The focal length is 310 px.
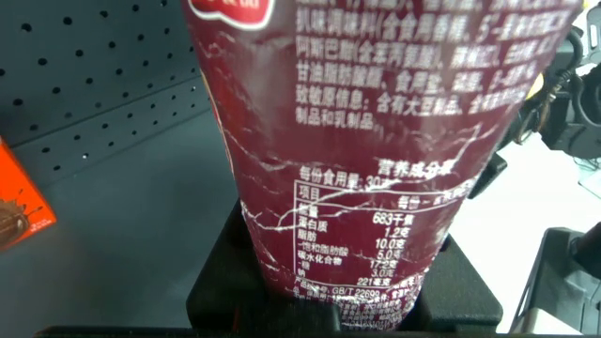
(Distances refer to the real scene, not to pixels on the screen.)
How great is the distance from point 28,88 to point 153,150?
0.110 metres

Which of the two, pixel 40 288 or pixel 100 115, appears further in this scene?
pixel 100 115

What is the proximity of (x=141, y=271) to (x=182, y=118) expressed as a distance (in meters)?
0.177

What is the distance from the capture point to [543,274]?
407mm

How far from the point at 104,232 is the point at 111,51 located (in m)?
0.143

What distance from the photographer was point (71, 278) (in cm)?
21.2

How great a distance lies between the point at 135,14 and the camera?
0.240 metres

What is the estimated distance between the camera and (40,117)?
0.226 meters

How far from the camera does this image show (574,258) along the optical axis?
0.409m

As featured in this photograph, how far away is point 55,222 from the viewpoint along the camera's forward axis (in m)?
0.232

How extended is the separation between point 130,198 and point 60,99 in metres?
0.092

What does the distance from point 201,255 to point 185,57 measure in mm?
191

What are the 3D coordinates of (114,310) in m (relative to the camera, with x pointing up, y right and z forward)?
(-0.095, -0.130, 0.211)

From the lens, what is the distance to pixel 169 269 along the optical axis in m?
0.237

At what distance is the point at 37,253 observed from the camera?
215mm

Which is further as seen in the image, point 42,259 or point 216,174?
point 216,174

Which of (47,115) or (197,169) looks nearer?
(47,115)

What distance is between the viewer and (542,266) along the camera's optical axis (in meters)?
0.415

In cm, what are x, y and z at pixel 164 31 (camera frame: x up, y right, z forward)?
(12.6, -12.1, 27.0)

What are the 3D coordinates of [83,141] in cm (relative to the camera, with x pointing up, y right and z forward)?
(2.8, -18.7, 26.0)
